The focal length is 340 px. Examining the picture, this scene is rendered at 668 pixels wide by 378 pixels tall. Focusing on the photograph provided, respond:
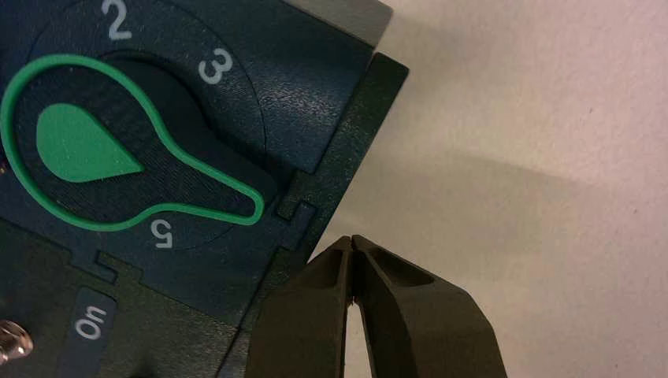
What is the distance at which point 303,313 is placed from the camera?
0.075m

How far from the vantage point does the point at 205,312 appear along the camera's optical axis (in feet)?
0.456

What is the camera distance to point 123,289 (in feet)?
0.455

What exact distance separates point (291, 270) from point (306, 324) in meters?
0.059

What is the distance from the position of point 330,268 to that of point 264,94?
6.1cm

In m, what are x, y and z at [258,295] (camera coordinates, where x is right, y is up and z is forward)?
(-0.030, -0.044, 0.135)

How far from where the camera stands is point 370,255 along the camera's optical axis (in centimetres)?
11.3

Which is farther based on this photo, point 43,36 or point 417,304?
point 43,36

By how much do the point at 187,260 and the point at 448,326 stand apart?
102 millimetres

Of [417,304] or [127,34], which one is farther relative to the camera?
[127,34]

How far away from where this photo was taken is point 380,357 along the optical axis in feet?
0.326

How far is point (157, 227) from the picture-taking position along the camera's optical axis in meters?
0.128

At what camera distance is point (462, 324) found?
0.071 meters

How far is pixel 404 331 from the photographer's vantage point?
71 millimetres

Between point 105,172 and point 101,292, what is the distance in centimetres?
5.9

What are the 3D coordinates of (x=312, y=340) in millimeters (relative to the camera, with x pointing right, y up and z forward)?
(-4, -32, 70)

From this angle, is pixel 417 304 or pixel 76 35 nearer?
pixel 417 304

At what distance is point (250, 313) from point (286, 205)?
50mm

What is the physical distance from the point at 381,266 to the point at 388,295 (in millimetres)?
20

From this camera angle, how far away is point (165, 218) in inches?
4.96

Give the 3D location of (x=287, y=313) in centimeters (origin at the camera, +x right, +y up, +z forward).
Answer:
(-1.0, -2.9, 7.5)
